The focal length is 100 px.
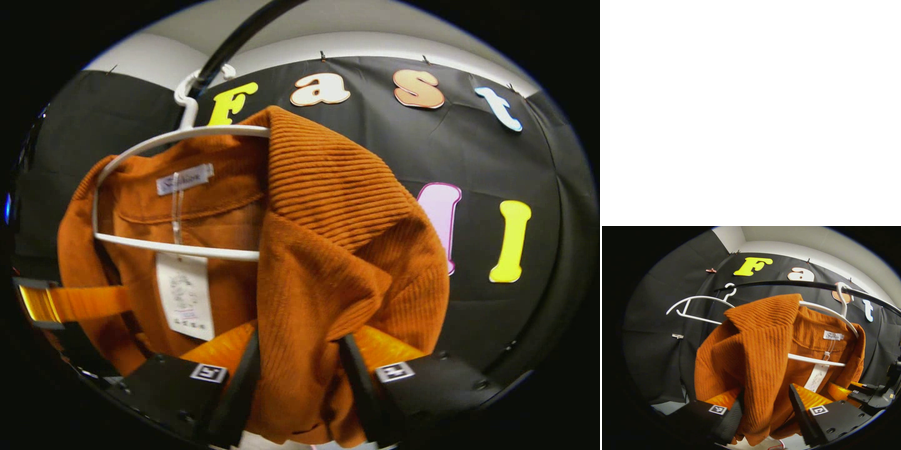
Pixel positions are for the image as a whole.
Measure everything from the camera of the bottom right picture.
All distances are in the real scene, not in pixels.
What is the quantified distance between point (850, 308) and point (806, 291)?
1.388 ft

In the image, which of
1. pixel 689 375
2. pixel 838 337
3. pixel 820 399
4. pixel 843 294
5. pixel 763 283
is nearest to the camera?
pixel 820 399

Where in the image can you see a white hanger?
(843, 305)

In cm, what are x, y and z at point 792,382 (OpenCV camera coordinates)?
(7.2, 9.3, 15.4)

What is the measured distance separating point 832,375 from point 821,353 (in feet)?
0.267

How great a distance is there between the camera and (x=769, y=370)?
8.6 cm

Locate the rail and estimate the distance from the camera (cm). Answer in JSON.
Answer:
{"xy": [788, 284], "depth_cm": 20.1}

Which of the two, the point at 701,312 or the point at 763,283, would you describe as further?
the point at 701,312

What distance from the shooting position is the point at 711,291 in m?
0.770

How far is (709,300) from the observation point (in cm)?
77.7

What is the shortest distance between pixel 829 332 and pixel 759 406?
0.171 meters

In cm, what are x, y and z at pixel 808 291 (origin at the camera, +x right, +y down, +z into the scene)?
(40.8, -40.7, 58.9)

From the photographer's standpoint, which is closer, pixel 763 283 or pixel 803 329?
pixel 803 329

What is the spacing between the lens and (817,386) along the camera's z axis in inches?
5.87

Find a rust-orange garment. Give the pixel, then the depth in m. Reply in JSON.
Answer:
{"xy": [758, 356], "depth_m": 0.088}

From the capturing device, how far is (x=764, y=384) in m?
0.084

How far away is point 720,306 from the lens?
0.742m

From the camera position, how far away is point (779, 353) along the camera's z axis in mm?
88

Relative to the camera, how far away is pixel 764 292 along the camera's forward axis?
0.663 metres

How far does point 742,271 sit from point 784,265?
14.85 inches
